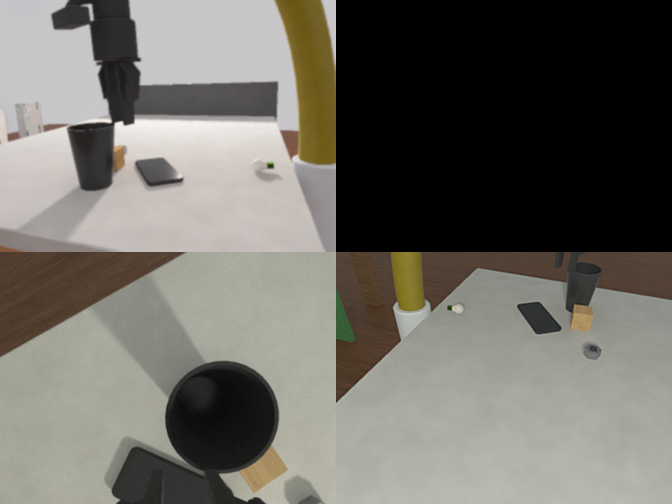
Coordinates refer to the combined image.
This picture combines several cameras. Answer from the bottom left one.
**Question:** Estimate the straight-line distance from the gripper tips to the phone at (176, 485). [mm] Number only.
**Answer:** 119

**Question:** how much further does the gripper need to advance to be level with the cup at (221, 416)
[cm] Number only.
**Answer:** 8.6

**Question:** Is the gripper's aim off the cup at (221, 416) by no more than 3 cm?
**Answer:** No

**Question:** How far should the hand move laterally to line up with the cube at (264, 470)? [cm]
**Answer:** right: 9.0

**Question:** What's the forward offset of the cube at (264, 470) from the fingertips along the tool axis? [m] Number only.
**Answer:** 0.068

